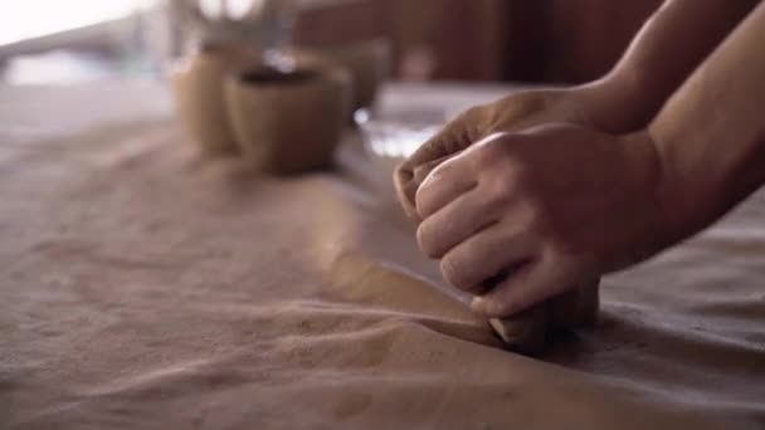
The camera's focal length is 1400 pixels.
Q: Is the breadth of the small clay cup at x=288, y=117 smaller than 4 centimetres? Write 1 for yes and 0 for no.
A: 0
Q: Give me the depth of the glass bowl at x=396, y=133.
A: 107.7 centimetres
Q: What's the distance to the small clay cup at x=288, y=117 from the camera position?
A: 96.9 centimetres
